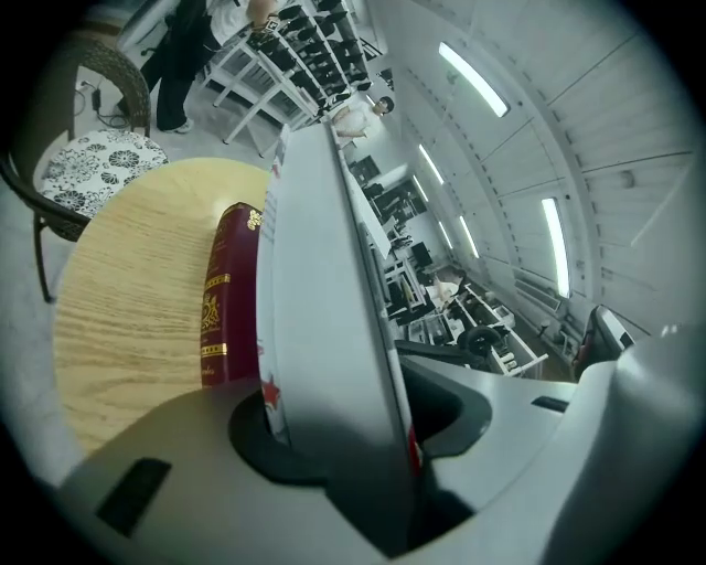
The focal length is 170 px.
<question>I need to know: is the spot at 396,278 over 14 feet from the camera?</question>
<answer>no</answer>
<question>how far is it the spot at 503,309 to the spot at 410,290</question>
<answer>7.6 feet</answer>
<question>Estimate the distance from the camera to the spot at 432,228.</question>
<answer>17.2 feet</answer>
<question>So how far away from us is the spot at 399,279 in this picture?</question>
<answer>6.8 feet</answer>
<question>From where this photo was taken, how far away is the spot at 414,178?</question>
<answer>15.4 feet</answer>
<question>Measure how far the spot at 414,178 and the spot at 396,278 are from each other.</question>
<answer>14.5 feet</answer>
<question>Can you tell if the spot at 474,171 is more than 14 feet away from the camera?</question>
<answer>no</answer>
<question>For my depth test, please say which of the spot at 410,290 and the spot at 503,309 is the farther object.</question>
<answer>the spot at 503,309</answer>
